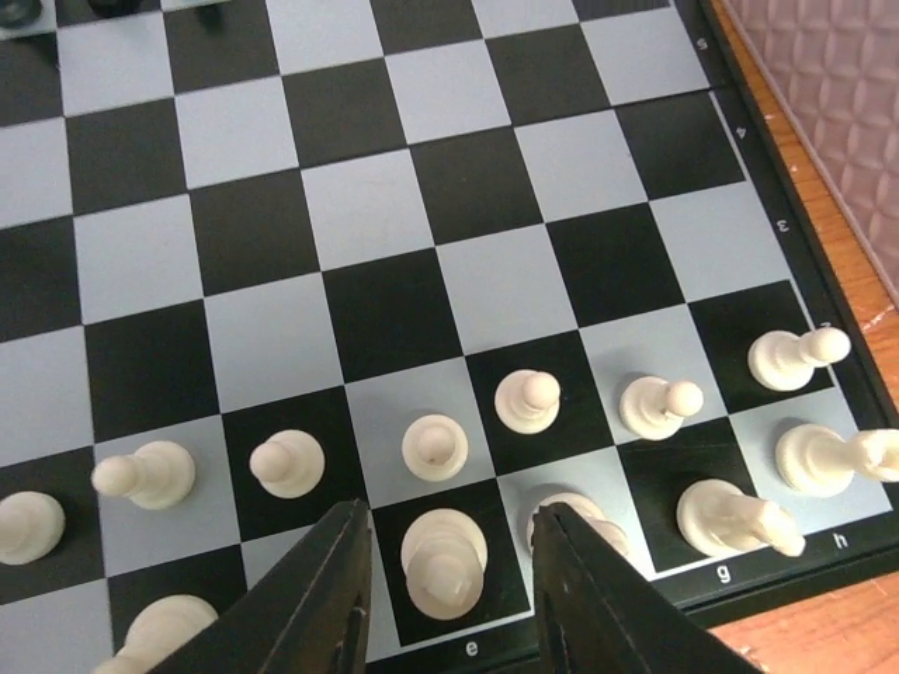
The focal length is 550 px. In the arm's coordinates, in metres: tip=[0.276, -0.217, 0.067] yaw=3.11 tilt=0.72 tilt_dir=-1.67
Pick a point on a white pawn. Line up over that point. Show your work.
White pawn: at (158, 473)
Spot straight below the gripper: (446, 531)
Gap right in the image ≈ -0.065 m
Gap up in the image ≈ 0.012 m
Image right, in the arm's axes = (cos(yaw), sin(yaw)) = (cos(3.11), sin(3.11)) = (-1.000, 0.032)
Image up, in the arm's axes = (-sin(yaw), cos(yaw)) = (-0.032, -1.000)
Move = gap right × image right + gap up × image up = -0.065 × (-1.000, 0.032) + 0.012 × (-0.032, -1.000) = (0.065, -0.014) m
Target = tip + move = (0.276, -0.217) + (0.065, -0.014) = (0.341, -0.231) m
Distance to move = √(0.065² + (-0.014)²) = 0.066 m
Lined up before the move (within 0.02 m)? 0.066 ≥ 0.02, so no
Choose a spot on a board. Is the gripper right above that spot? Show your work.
Board: at (313, 216)
Spot straight below the gripper: (446, 531)
Gap right in the image ≈ -0.036 m
Gap up in the image ≈ 0.082 m
Image right, in the arm's axes = (cos(yaw), sin(yaw)) = (cos(3.11), sin(3.11)) = (-1.000, 0.032)
Image up, in the arm's axes = (-sin(yaw), cos(yaw)) = (-0.032, -1.000)
Move = gap right × image right + gap up × image up = -0.036 × (-1.000, 0.032) + 0.082 × (-0.032, -1.000) = (0.033, -0.083) m
Target = tip + move = (0.276, -0.217) + (0.033, -0.083) = (0.309, -0.300) m
Distance to move = √(0.033² + (-0.083)²) = 0.089 m
Lined up (within 0.02 m)? 0.089 ≥ 0.02, so no
